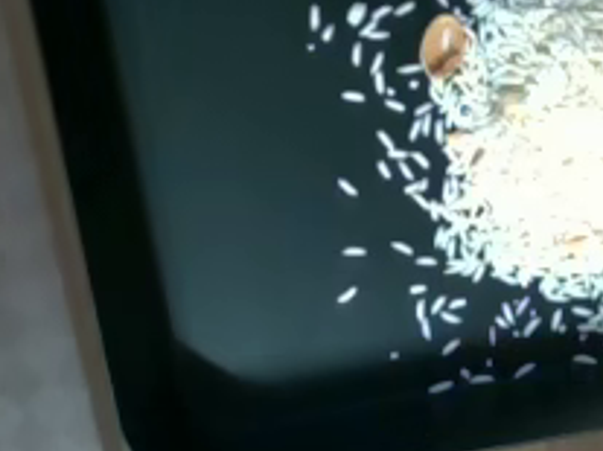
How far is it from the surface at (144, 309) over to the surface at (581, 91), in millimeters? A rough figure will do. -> 142 mm
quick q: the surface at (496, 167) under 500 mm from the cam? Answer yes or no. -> yes
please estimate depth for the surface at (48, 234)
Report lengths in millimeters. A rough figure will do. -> 289 mm
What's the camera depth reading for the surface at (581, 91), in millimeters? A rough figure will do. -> 274 mm
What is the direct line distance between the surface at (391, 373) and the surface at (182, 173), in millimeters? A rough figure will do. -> 87 mm
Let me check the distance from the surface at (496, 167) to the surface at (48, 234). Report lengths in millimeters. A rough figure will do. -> 135 mm
